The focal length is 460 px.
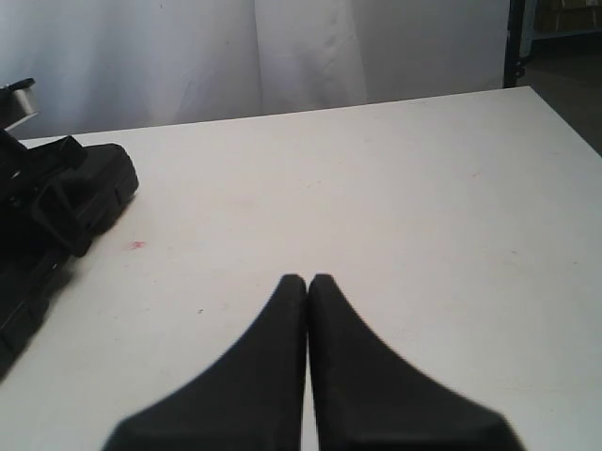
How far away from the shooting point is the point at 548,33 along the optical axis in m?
3.14

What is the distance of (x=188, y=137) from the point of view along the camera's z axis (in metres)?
0.66

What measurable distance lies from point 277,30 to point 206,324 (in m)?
0.54

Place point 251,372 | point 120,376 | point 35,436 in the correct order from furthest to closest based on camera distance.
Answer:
point 120,376, point 35,436, point 251,372

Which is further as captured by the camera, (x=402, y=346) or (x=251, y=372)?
(x=402, y=346)

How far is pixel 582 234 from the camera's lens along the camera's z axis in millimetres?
394

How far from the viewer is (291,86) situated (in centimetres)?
79.1

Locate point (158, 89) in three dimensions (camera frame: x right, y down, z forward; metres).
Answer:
(-0.244, -0.202, 0.802)

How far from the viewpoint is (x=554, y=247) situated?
15.12 inches

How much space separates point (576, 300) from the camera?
33.7 cm

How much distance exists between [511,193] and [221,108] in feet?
1.71

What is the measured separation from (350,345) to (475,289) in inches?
12.01

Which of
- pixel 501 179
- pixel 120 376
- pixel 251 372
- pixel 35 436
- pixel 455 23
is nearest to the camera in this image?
pixel 251 372

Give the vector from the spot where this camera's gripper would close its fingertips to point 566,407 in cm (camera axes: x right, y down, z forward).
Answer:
(15.3, 8.3, 15.2)

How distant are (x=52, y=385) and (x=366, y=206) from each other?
12.02 inches

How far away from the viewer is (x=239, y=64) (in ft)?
2.55

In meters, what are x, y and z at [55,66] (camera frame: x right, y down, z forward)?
(-0.411, -0.237, 0.788)

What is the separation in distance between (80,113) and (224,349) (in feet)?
2.13

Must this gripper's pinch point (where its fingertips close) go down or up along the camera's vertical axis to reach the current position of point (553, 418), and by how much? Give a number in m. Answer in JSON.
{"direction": "down", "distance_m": 0.087}

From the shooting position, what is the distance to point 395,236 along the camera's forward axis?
422mm

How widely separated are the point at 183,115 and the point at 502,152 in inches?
21.11

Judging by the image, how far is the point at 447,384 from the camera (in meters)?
0.29

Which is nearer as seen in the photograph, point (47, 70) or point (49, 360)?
point (49, 360)

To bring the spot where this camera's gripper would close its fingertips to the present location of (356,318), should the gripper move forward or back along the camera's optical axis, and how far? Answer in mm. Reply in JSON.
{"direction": "back", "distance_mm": 28}

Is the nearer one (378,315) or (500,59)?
(378,315)

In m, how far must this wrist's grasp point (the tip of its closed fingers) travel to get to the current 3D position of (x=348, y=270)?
0.28

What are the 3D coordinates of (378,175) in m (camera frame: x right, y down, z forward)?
(0.087, -0.035, 0.514)
